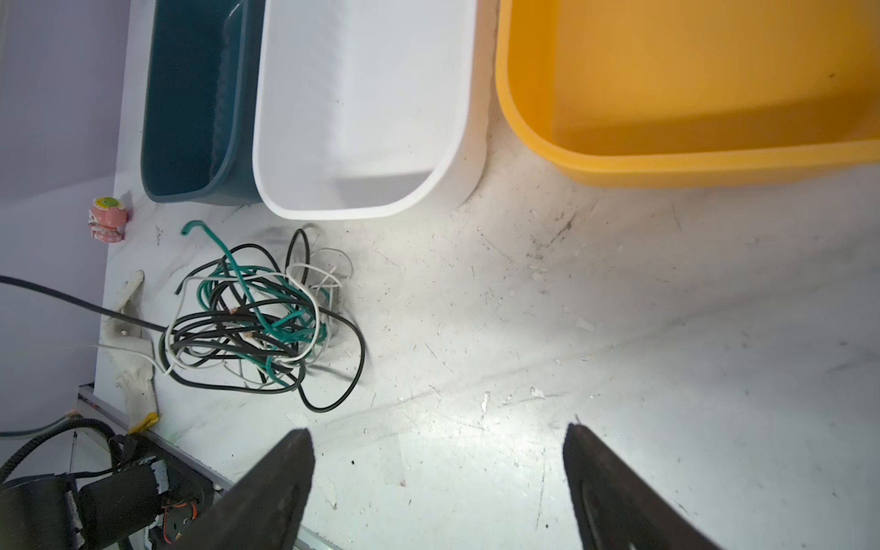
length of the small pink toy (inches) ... 2.5
